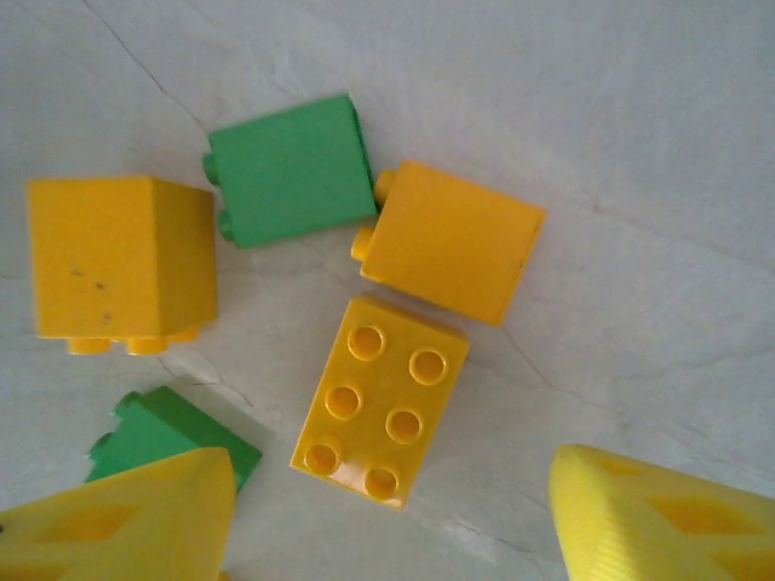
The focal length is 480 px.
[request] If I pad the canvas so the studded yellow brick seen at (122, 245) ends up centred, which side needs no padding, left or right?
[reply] Right
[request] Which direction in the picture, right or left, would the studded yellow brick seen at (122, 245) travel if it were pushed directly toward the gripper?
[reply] Right
